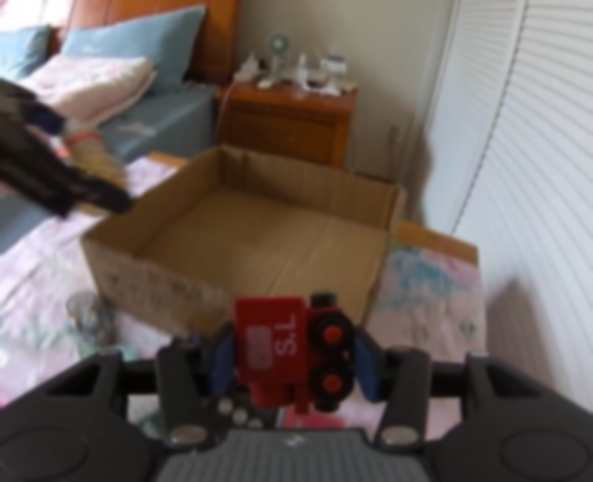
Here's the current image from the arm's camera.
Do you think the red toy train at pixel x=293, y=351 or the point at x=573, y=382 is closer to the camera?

red toy train at pixel x=293, y=351

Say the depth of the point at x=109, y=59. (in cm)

107.6

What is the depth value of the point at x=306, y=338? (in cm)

12.0

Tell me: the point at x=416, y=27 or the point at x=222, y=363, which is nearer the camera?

point at x=222, y=363

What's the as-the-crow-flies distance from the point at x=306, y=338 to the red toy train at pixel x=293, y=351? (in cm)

0.7

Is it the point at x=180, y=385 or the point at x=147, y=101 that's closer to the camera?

point at x=180, y=385

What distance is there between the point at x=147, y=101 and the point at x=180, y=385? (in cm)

124.6

